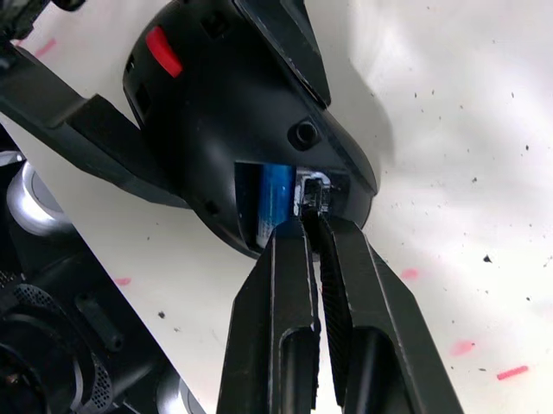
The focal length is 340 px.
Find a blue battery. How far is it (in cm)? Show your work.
Location: (277, 177)
Opposite edges: (259, 205), (290, 208)
Size in pixels = √((290 − 259)² + (208 − 205)²) = 31 px
Actual size ≈ 1.0 cm
Distance from the camera = focal length × actual size ÷ size in pixels = 340 × 1.0 ÷ 31 = 11.0 cm
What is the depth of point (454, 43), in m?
0.111
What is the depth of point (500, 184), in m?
0.117
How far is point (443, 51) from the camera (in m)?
0.112
